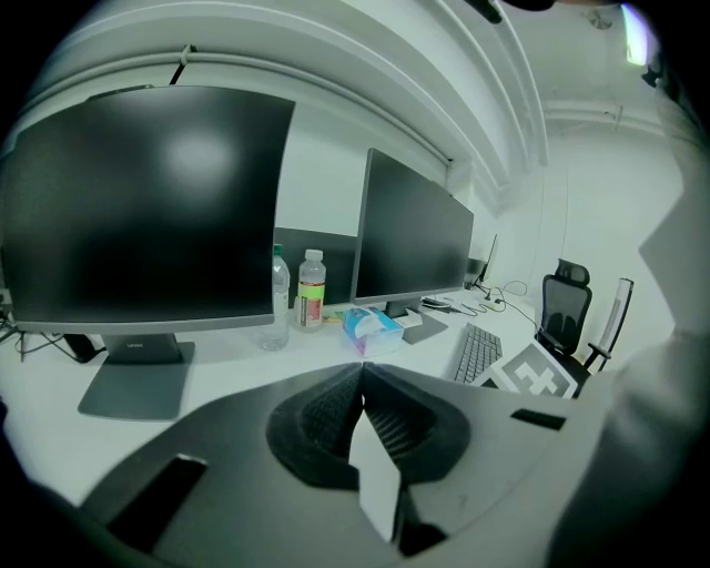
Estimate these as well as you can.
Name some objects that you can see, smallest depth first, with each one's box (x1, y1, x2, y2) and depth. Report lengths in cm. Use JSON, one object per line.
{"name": "clear plastic bottle", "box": [260, 244, 290, 351], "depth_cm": 31.3}
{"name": "blue tissue box", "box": [343, 308, 404, 357], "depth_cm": 34.4}
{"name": "clear plastic bottle", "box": [294, 250, 326, 332], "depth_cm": 38.0}
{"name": "black keyboard", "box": [450, 324, 503, 384], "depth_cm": 38.2}
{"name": "black computer monitor", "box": [352, 149, 474, 343], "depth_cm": 39.6}

